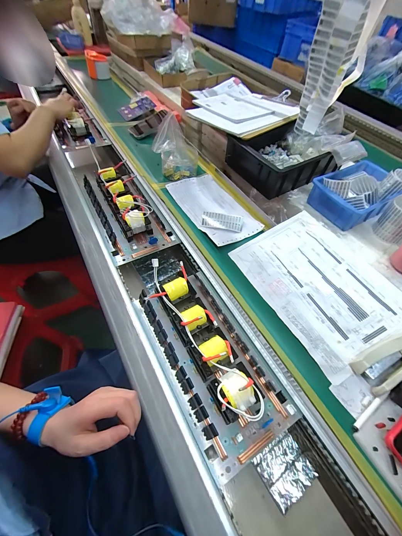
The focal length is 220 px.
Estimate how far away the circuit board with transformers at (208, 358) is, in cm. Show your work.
Endpoints: (137, 267), (266, 446)
Real size ~ 34.1 cm
Apparent size = sqrt((266 - 137)**2 + (446 - 267)**2) = 221 px
Depth = focal length * real size / apparent size = 220 * 34.1 / 221 = 33.9 cm
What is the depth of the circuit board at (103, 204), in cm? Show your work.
Endpoints: (92, 144), (144, 257)
Real size ~ 29.2 cm
Apparent size = sqrt((144 - 92)**2 + (257 - 144)**2) = 124 px
Depth = focal length * real size / apparent size = 220 * 29.2 / 124 = 51.8 cm
